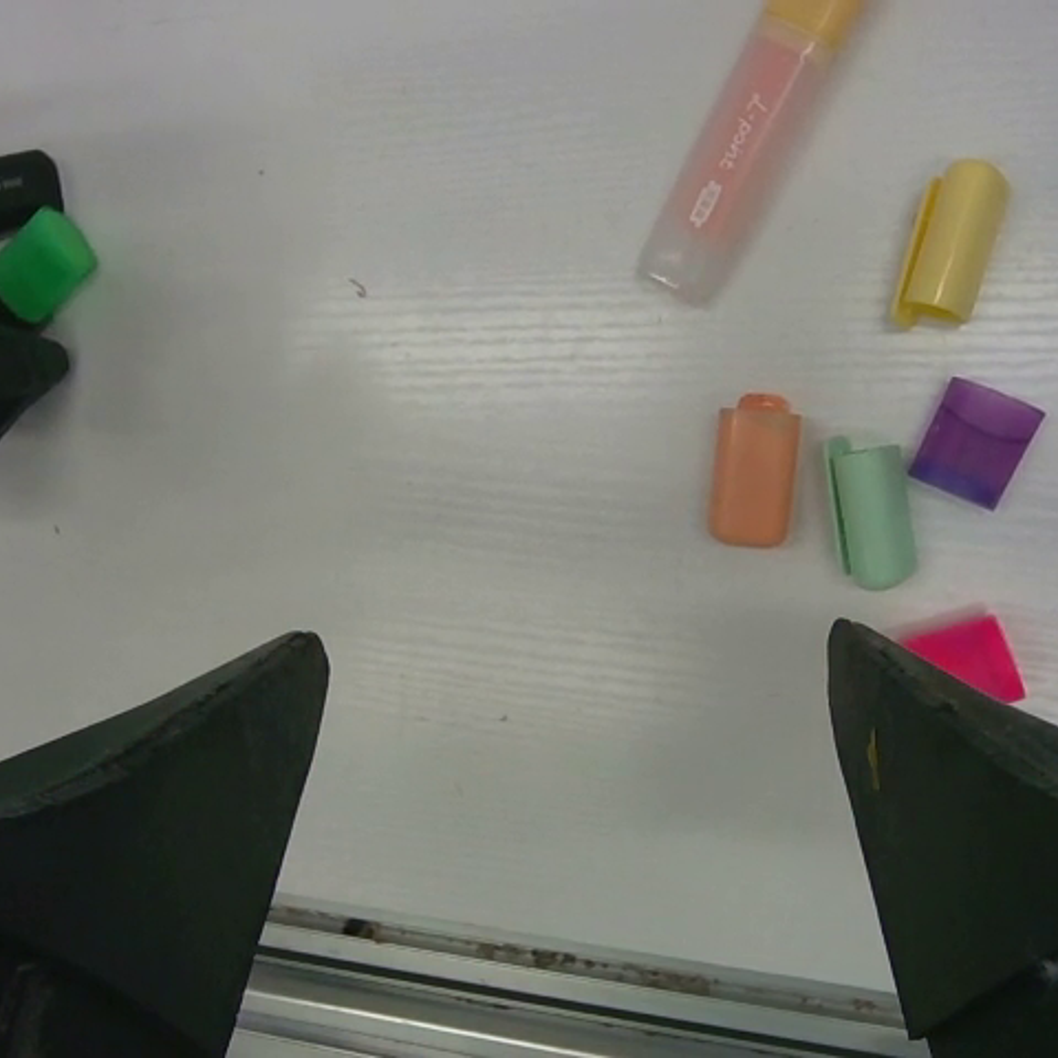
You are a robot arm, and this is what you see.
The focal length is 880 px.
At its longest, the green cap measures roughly 38mm.
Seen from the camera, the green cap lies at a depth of 301mm.
